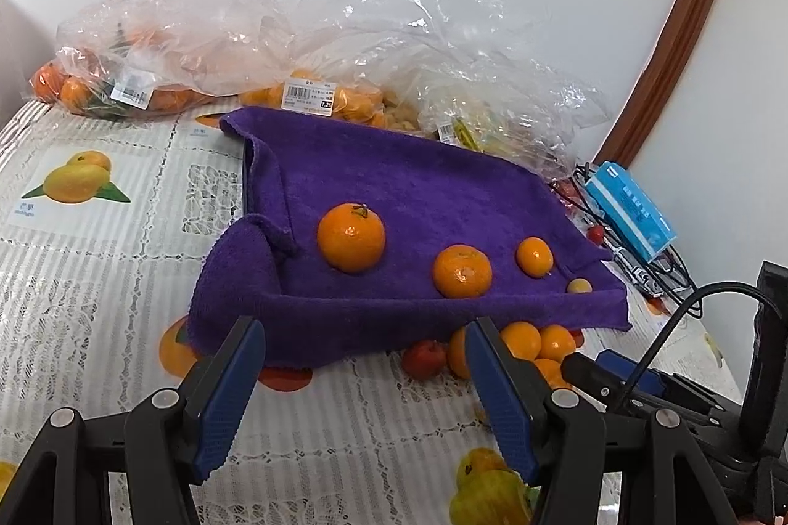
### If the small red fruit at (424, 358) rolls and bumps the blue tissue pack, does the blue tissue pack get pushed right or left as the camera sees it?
right

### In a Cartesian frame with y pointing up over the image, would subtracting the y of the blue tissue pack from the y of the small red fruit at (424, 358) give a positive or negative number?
negative

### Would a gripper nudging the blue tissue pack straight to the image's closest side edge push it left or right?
right

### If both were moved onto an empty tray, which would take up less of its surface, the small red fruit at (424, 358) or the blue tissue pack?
the small red fruit

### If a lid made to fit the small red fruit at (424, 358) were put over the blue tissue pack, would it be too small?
yes

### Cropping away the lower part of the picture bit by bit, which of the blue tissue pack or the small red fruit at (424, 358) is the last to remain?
the blue tissue pack

